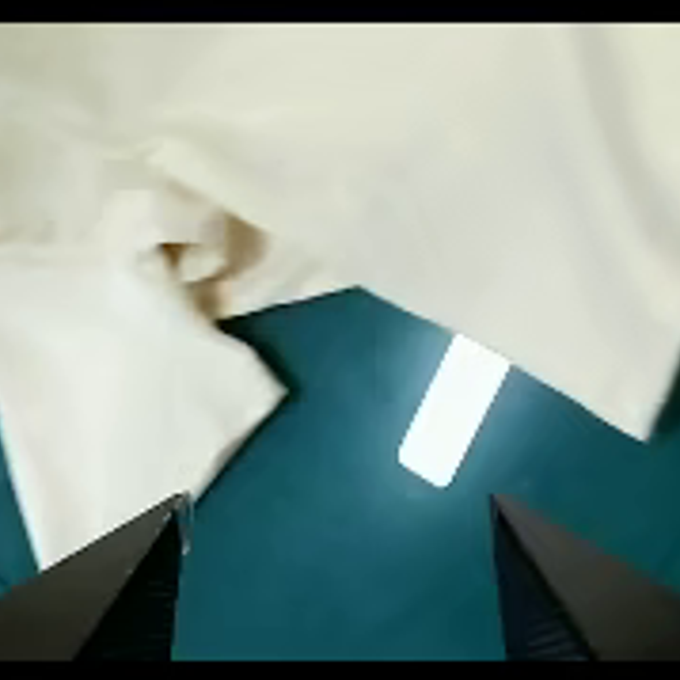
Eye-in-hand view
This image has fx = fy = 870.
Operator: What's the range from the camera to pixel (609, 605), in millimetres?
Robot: Looks like 116 mm.
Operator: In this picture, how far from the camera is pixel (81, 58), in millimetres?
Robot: That's 384 mm.
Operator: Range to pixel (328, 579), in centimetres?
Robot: 34.5 cm, roughly.
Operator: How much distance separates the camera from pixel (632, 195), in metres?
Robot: Close to 0.283 m.
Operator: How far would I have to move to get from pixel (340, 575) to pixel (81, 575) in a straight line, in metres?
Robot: That's roughly 0.229 m.
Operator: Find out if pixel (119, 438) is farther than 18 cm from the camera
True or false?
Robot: True
